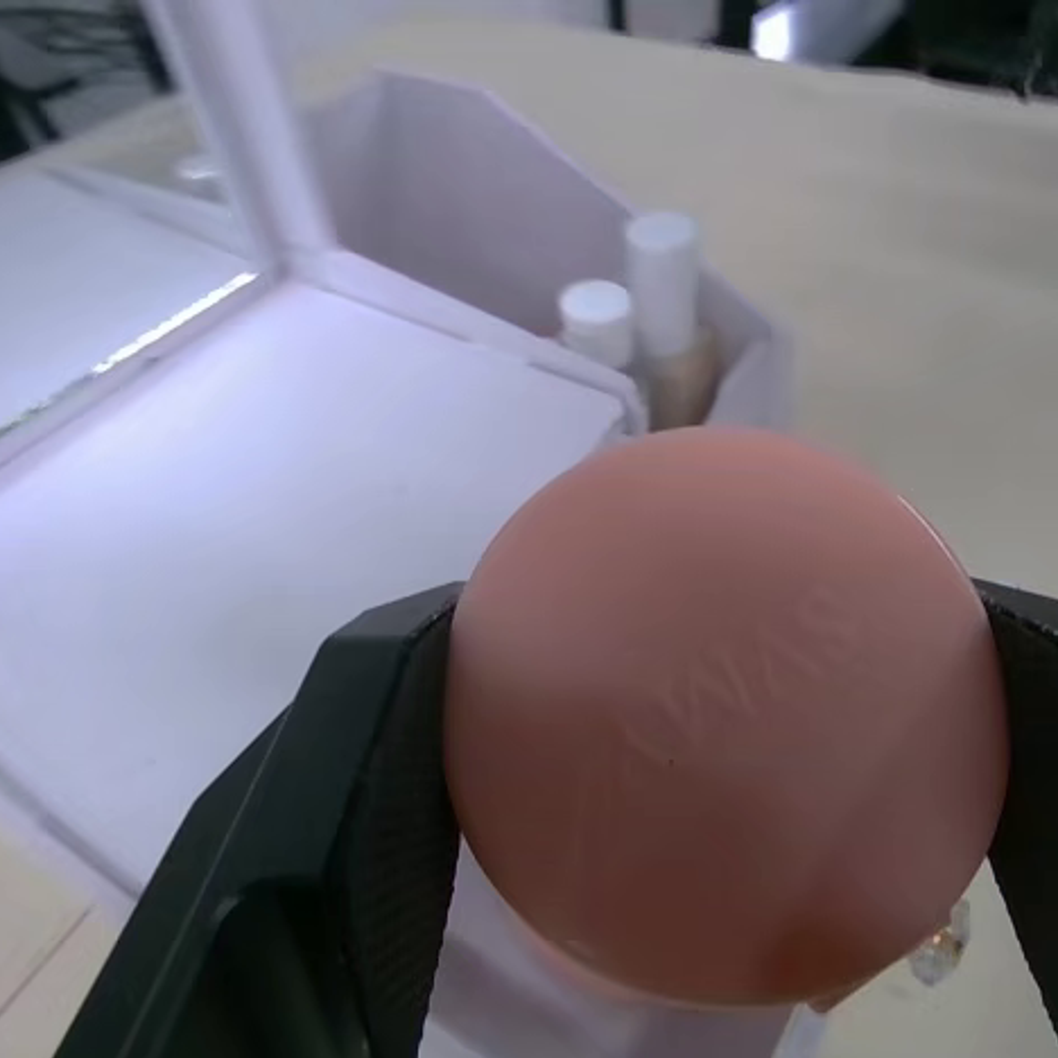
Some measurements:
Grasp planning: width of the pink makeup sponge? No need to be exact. 51 mm.
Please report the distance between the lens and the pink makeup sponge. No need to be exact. 76 mm.
